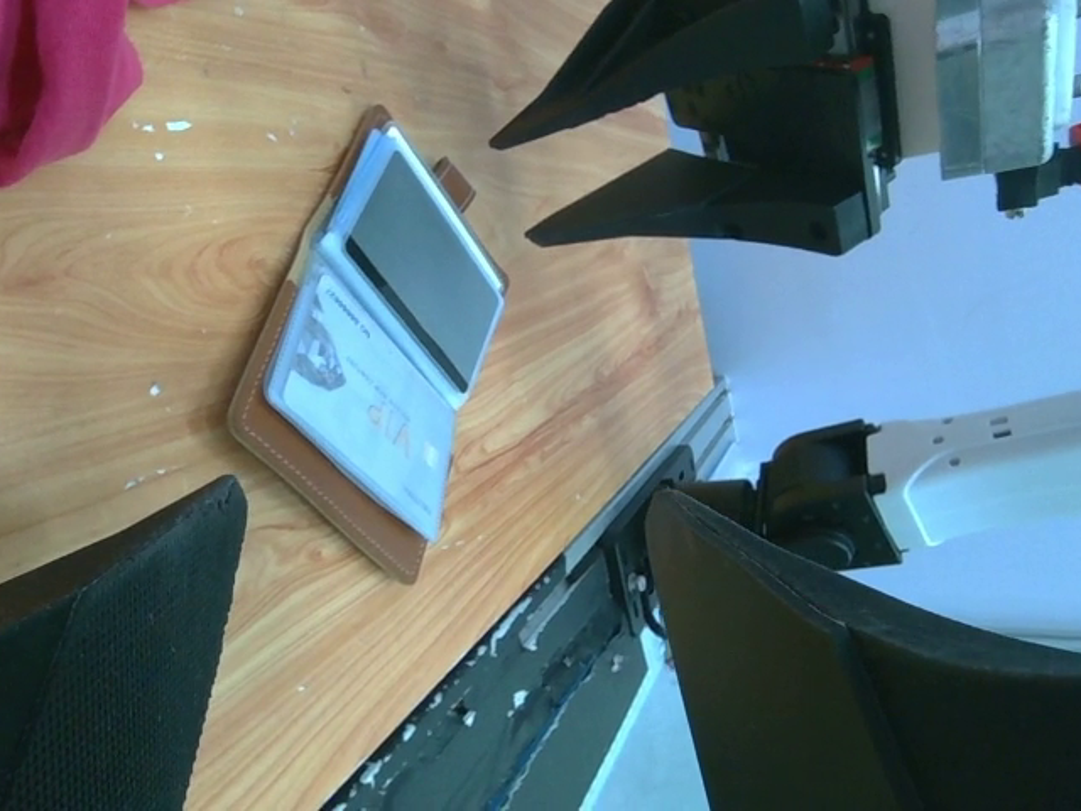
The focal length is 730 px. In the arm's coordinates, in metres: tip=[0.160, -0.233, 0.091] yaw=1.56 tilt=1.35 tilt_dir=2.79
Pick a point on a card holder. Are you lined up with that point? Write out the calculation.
Card holder: pixel (385, 539)
Going straight down, the gripper lands at: (180, 528)
Error right in the image ~ 0.079 m
Error up in the image ~ 0.006 m
Image right, in the arm's axes = (cos(yaw), sin(yaw)) = (cos(1.56), sin(1.56)) = (0.011, 1.000)
Image up, in the arm's axes = (-sin(yaw), cos(yaw)) = (-1.000, 0.011)
Move = error right * image right + error up * image up = 0.079 * (0.011, 1.000) + 0.006 * (-1.000, 0.011) = (-0.005, 0.079) m
Target = tip + move = (0.160, -0.233) + (-0.005, 0.079) = (0.155, -0.154) m
Length of the move = sqrt((-0.005)**2 + 0.079**2) = 0.079 m
Lined up (within 0.02 m)? 0.079 >= 0.02, so no
